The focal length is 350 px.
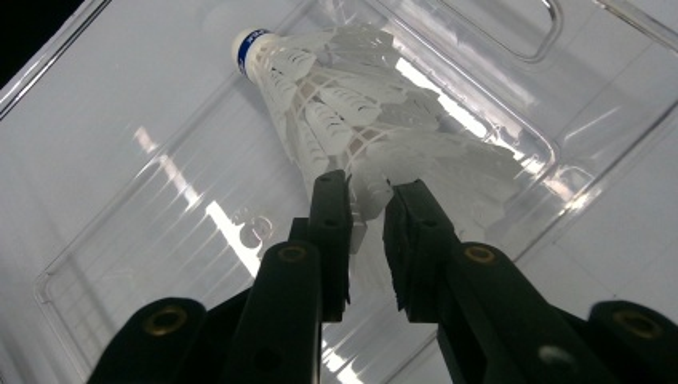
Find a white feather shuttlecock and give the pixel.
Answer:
(344, 112)

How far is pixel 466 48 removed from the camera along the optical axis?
0.171 meters

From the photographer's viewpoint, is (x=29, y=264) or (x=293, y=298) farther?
(x=29, y=264)

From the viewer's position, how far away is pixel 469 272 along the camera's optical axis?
6.7 cm

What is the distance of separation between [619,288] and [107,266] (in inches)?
9.92

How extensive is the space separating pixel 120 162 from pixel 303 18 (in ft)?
0.447

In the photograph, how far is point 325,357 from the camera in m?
0.162

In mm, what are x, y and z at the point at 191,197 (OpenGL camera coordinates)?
(-81, -3, -191)

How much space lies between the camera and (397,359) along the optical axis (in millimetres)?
156

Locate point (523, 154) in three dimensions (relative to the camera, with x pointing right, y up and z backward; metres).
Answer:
(0.084, 0.017, -0.156)

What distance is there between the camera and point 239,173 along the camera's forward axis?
7.35 inches

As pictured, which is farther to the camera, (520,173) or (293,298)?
(520,173)

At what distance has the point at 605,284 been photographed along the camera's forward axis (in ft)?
0.467

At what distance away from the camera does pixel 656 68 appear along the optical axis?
0.151 metres

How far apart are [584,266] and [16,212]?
31.6 cm

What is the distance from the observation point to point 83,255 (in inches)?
7.91

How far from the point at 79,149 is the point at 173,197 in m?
0.078

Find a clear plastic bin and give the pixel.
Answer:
[79,264]

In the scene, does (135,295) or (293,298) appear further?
(135,295)
